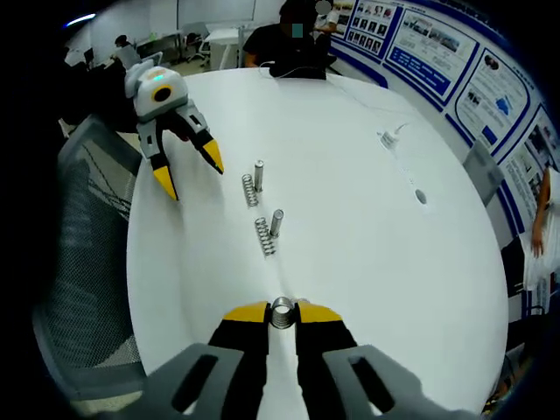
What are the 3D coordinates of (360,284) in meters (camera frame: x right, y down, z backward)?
(0.113, 0.098, -0.238)

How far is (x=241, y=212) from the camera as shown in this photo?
264 millimetres

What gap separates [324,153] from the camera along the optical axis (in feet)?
1.146

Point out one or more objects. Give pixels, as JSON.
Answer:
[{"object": "mesh chair", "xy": [88, 219]}]

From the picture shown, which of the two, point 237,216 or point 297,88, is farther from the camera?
point 297,88

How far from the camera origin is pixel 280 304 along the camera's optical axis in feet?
0.380

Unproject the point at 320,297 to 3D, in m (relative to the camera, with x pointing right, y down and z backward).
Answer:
(0.050, 0.106, -0.224)

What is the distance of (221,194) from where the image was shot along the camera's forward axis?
0.896ft

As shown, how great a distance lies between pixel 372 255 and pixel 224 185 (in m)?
0.258

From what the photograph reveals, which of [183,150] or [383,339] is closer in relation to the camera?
[383,339]

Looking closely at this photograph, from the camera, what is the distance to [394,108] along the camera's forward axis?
579mm

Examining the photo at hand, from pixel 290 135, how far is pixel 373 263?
29.3 centimetres

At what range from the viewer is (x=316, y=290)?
8.96 inches

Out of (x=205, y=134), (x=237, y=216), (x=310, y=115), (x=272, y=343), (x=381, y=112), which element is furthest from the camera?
(x=381, y=112)

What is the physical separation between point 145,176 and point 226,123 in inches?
7.96

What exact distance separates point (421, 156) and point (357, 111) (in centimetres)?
24.8

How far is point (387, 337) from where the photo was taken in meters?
0.203

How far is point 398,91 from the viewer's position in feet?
5.354
